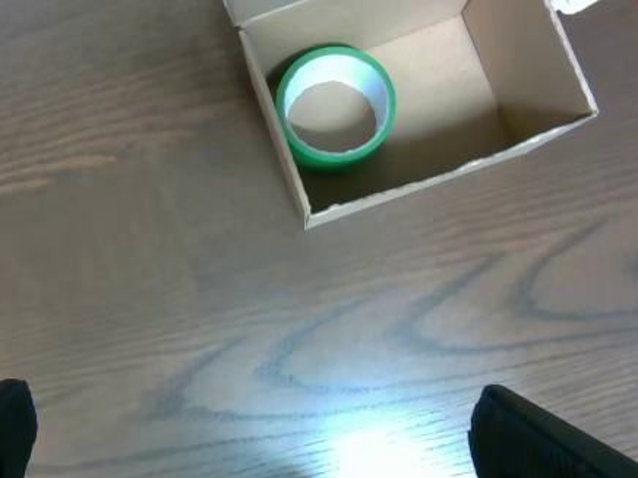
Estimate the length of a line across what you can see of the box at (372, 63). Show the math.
Physical size ≈ 19.7 cm
Edge pixels: (260, 103), (547, 3)
Size in the image = √((547 - 260)² + (103 - 3)²) = 304 px
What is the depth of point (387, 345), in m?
0.386
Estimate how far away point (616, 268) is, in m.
0.373
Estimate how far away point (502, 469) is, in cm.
8.4
